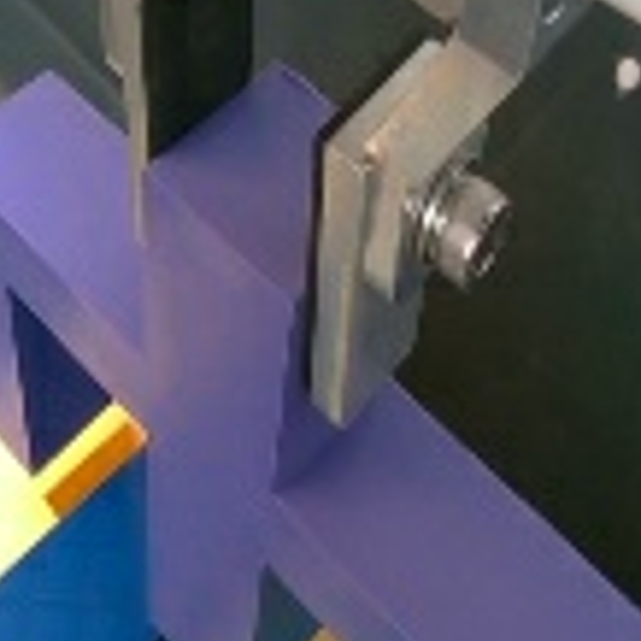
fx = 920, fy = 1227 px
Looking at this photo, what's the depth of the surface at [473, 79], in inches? 4.5
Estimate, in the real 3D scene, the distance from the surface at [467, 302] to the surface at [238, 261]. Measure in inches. 8.4
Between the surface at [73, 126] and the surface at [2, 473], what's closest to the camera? surface at [73, 126]
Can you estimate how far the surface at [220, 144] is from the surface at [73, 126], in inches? 2.6
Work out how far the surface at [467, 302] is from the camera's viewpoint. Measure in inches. 13.3
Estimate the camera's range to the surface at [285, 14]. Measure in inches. 14.3
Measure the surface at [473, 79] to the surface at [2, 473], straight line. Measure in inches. 7.6
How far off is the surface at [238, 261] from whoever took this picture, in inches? 5.3
